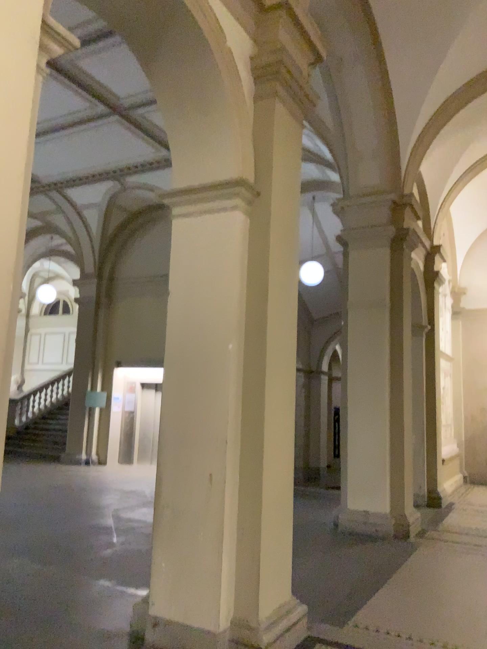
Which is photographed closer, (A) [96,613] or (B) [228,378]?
(B) [228,378]

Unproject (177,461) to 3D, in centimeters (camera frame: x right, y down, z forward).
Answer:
(-47, 97, 379)

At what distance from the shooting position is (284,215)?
13.8 feet

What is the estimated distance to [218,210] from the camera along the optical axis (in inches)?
154

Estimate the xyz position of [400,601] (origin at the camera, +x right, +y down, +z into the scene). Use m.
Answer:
(1.29, 2.29, 4.48)

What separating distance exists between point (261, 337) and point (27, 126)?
2277 millimetres

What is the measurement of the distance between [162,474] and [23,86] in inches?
105

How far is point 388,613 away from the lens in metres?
4.27

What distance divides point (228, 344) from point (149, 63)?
6.76 feet

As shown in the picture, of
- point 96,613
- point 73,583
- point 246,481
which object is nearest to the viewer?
point 246,481

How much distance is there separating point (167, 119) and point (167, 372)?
1895 millimetres

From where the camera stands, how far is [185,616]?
355 cm

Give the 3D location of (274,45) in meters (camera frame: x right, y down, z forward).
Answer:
(0.23, -2.12, 4.17)

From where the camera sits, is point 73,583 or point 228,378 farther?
point 73,583

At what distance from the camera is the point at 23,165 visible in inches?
80.8

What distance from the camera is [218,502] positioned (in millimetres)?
3582

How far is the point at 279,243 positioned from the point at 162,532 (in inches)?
88.8

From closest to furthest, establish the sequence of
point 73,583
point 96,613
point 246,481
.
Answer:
point 246,481 < point 96,613 < point 73,583

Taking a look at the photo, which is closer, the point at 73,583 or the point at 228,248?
the point at 228,248

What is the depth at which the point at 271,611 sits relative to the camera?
12.2 ft

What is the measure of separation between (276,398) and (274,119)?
2152mm

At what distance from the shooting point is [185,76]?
3809 millimetres

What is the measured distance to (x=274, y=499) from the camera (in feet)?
12.9
